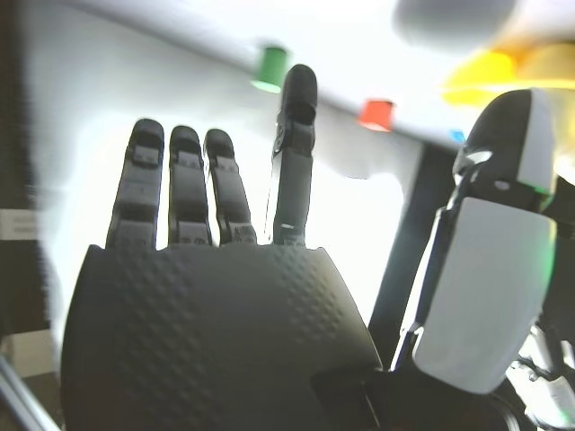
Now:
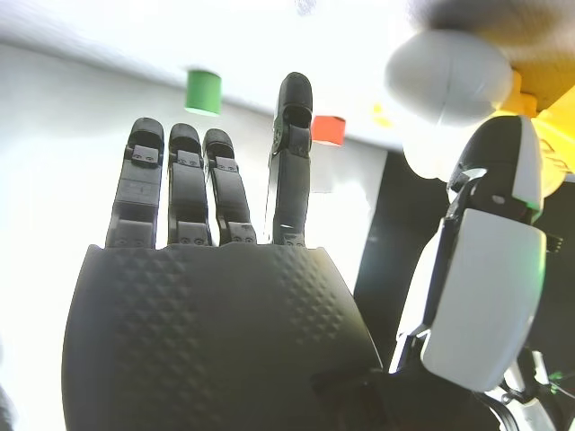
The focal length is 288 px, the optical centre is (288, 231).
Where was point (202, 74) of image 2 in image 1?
[274, 50]
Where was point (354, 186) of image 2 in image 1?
[388, 176]
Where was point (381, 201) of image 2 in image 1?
[414, 192]
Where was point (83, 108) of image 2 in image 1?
[155, 79]
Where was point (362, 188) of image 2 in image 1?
[396, 178]
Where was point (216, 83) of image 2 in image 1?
[281, 58]
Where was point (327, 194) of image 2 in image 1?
[363, 180]
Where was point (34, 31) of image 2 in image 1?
[130, 2]
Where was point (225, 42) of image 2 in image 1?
[310, 16]
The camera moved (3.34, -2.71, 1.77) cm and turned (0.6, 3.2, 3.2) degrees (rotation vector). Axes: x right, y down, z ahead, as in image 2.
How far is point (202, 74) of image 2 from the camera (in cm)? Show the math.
In image 1: (274, 50)
Lens distortion: small
Corrected for the turn = (274, 50) rotated by (-0.6, -3.2, -3.2) degrees = (248, 55)
Shift in x = 248 - 202 = 46 px
Pixels from centre = 248 - 288 = -40 px
Depth = (focal length * move right - pixels from centre * move ahead) / shift = (288 * 3.34 - (-40) * 1.77) / 46 = (961.92 - (-70.8)) / 46 = 1032.72 / 46 = 22.5 cm
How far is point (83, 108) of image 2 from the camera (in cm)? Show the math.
In image 1: (155, 79)
Lens distortion: too large to triangulate
Depth by eye ≈ 25.6 cm
